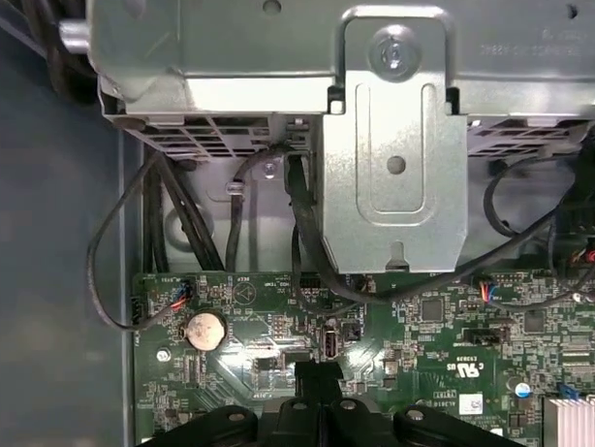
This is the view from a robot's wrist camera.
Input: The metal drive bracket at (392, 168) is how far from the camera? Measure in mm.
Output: The depth is 128 mm.
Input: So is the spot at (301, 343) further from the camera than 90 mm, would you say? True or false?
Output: True
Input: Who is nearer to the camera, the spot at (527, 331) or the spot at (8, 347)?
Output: The spot at (8, 347) is in front.
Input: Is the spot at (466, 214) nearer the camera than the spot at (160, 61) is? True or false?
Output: False
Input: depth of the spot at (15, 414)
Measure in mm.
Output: I'd say 115 mm.
